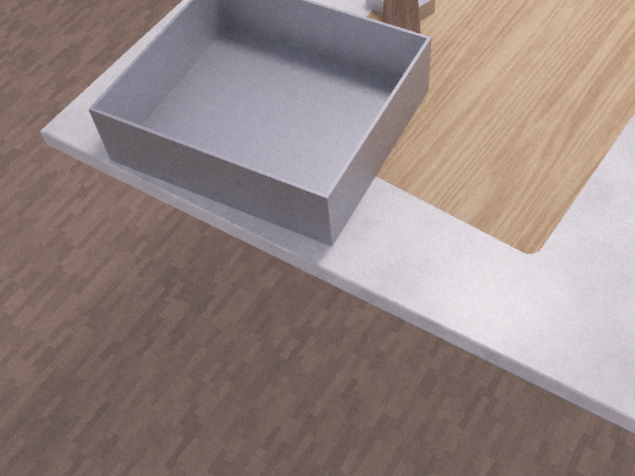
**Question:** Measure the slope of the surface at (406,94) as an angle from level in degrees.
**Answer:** Approx. 90°

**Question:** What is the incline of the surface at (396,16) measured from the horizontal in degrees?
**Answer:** Approx. 0°

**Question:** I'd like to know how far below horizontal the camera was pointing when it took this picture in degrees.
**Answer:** Approx. 54°

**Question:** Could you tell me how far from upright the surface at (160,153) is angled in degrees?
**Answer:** Approx. 0°

